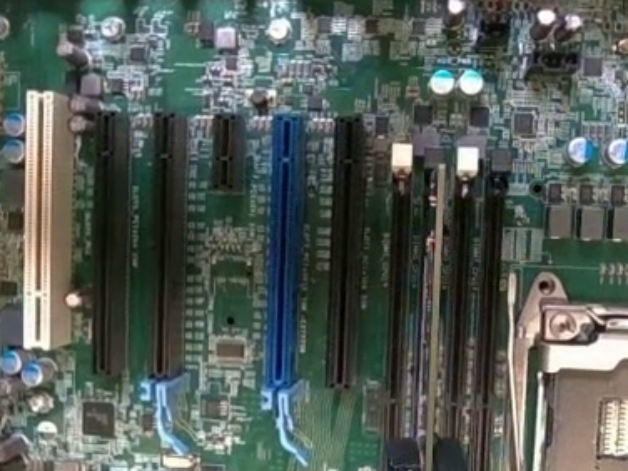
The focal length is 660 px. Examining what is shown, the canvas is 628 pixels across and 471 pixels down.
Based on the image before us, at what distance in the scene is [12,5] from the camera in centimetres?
24.4

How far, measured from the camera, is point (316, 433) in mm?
226

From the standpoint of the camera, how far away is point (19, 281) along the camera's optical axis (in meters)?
0.242

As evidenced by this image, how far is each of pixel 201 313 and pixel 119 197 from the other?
0.048 metres

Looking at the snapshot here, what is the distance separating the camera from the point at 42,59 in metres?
0.242

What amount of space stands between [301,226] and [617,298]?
109 millimetres

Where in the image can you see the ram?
[435,341]

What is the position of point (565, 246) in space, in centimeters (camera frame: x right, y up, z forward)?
(8.4, -0.4, 21.4)

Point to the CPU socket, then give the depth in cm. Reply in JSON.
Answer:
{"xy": [623, 425], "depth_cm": 20.9}

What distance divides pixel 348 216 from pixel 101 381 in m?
0.107

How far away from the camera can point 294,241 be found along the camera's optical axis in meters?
0.223

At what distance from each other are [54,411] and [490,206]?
0.170m

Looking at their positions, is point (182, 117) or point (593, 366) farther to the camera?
point (182, 117)

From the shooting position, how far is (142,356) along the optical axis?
0.235 m

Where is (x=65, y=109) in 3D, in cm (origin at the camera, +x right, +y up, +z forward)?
(-8.3, 4.2, 23.1)

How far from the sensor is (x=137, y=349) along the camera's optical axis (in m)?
0.235

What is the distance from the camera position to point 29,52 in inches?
9.55

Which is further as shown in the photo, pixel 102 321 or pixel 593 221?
pixel 102 321
